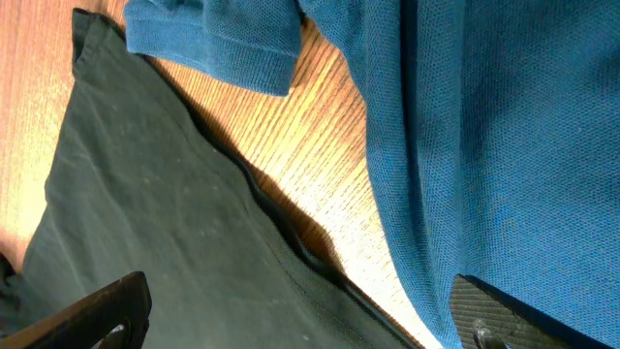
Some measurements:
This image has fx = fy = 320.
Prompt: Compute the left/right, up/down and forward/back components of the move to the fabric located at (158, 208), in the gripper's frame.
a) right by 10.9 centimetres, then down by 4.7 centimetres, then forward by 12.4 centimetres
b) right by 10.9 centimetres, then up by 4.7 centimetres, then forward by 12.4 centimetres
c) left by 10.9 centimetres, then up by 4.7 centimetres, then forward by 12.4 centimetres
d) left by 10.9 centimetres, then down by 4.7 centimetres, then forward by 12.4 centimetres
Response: d)

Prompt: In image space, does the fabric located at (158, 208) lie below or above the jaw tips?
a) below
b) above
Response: b)

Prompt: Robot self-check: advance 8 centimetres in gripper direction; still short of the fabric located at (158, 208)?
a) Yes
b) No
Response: a)

